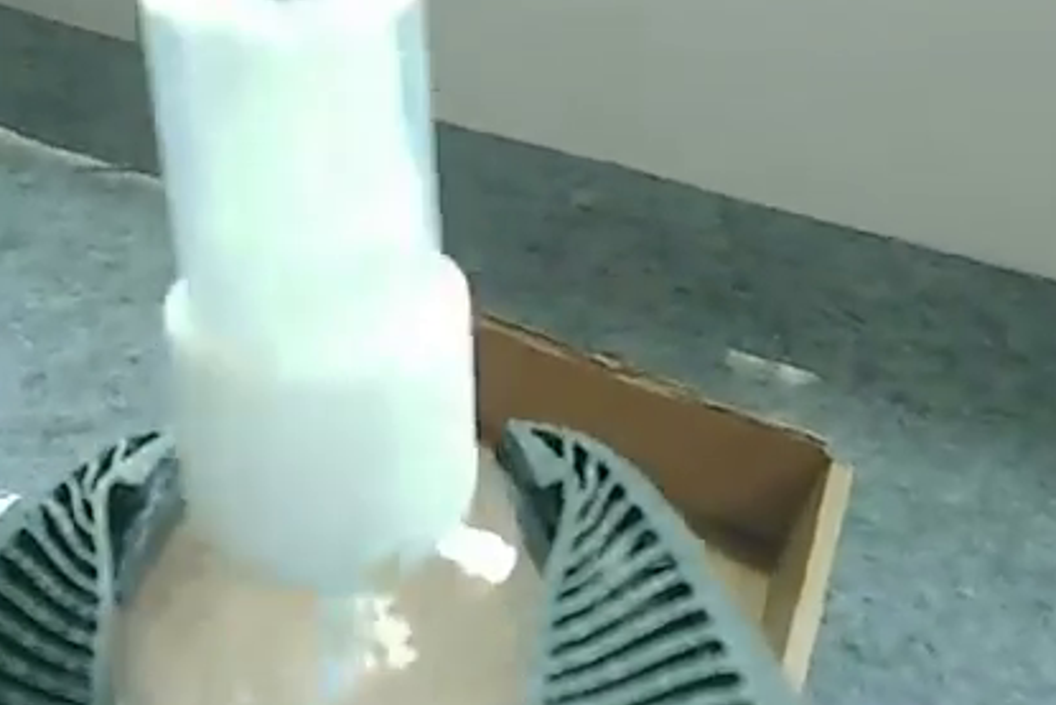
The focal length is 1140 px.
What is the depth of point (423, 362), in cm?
10.2
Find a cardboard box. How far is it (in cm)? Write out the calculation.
Pixel: (757, 487)
Endpoints: (513, 324), (828, 578)
Size in the image = sqrt((828 - 513)^2 + (578 - 324)^2) = 405 px
Real size: about 10.9 cm
Distance from the camera = focal length * real size / size in the image = 1140 * 10.9 / 405 = 30.7 cm
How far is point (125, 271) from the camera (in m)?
0.414
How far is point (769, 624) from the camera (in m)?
0.295
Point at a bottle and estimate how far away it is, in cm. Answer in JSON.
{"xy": [326, 635], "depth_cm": 10.5}
